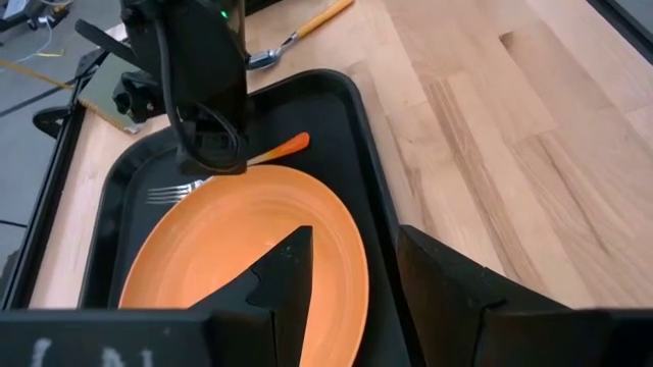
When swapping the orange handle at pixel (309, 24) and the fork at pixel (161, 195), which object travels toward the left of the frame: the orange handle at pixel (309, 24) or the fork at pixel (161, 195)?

the orange handle

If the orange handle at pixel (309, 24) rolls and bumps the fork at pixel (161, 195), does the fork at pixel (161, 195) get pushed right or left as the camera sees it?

left

